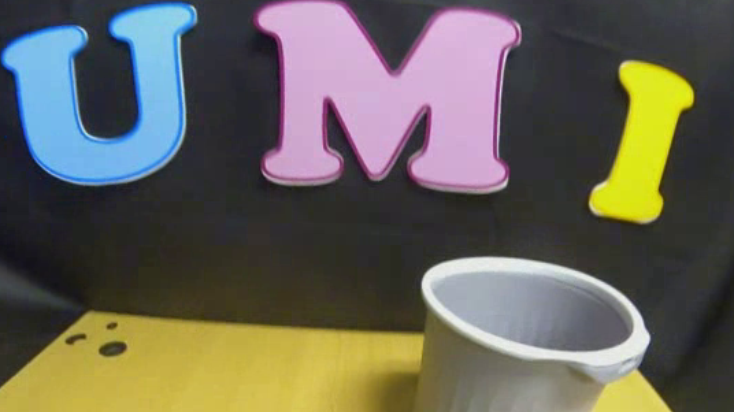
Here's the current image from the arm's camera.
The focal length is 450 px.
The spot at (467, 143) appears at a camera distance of 62.1 centimetres.
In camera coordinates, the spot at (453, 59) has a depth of 57.7 centimetres.
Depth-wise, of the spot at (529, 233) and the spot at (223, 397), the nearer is the spot at (223, 397).
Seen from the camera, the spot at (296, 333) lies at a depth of 74.6 centimetres.
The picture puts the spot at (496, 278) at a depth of 52.6 centimetres.
